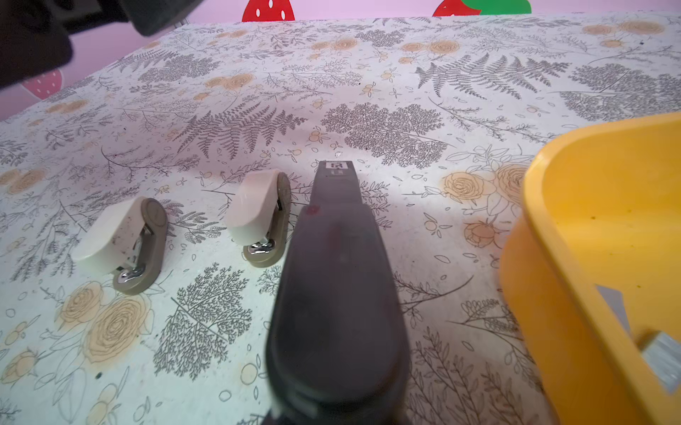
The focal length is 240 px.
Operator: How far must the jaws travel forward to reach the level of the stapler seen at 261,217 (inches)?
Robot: 2.5 in
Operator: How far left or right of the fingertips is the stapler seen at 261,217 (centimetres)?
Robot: left: 4.3 cm
